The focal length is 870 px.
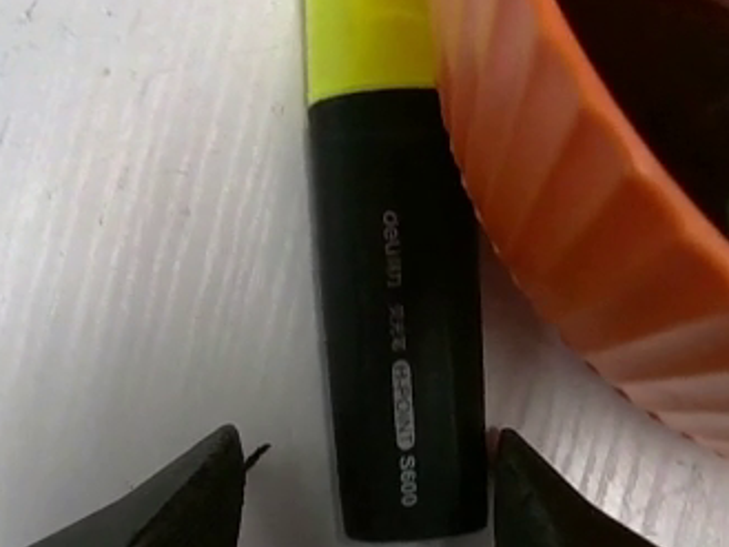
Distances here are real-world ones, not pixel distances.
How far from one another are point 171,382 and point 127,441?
0.51 inches

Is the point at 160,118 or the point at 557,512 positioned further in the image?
the point at 160,118

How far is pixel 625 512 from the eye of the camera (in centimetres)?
14.5

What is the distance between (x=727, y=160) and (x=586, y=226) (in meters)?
0.013

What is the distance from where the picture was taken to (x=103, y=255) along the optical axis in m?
0.158

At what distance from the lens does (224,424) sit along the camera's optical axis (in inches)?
5.94

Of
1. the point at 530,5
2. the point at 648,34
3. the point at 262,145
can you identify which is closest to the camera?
the point at 530,5

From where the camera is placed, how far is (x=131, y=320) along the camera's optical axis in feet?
0.510

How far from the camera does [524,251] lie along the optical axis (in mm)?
107

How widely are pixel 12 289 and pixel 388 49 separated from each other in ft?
0.257

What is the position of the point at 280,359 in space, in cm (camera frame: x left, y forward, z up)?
(1.5, 15.3, -1.5)

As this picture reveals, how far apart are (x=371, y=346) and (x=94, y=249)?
55 millimetres

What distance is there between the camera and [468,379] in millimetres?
140

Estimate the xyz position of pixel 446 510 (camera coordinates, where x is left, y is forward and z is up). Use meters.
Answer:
(-0.013, 0.136, -0.038)

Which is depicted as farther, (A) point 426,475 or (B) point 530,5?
(A) point 426,475

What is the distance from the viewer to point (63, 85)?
0.164 m

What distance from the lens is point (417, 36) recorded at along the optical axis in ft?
0.474

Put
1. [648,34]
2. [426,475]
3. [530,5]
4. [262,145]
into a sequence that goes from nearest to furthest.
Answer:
[530,5]
[648,34]
[426,475]
[262,145]

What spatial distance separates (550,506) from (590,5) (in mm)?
59

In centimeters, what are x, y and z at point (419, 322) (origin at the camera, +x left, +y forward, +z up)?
(-0.9, 13.9, -0.8)

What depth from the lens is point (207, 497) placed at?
0.122 meters

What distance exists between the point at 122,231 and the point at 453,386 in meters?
0.066

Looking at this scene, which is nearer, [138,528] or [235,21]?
[138,528]
